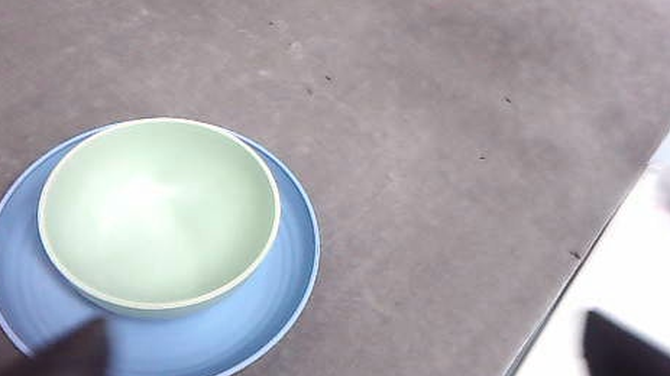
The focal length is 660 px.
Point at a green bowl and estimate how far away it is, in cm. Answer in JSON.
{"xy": [158, 213], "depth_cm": 45.3}
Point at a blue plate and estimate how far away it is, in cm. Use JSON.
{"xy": [161, 357], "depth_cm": 38.6}
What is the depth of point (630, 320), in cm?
47.3
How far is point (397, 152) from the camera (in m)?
0.532
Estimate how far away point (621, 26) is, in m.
0.706
